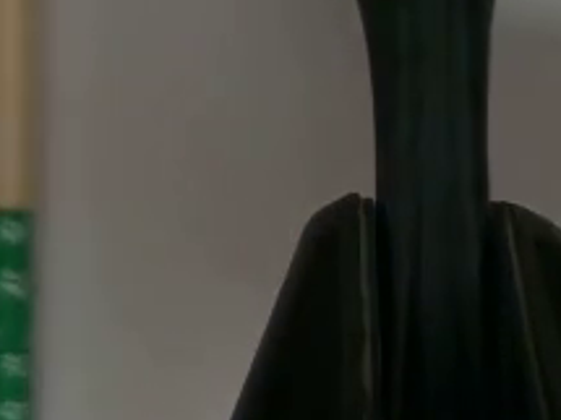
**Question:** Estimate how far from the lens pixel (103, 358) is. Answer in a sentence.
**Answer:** Relative to the camera, pixel (103, 358) sits at a depth of 0.190 m.

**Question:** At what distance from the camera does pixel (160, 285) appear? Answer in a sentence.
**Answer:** Measured from the camera, pixel (160, 285) is 0.188 m away.

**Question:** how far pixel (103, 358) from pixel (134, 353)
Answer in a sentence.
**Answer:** A string stretched from pixel (103, 358) to pixel (134, 353) would measure 0.007 m.

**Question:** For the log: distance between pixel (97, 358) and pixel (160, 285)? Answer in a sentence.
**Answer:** The distance from pixel (97, 358) to pixel (160, 285) is 0.021 m.

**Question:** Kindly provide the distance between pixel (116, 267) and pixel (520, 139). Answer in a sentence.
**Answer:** The distance from pixel (116, 267) to pixel (520, 139) is 0.091 m.

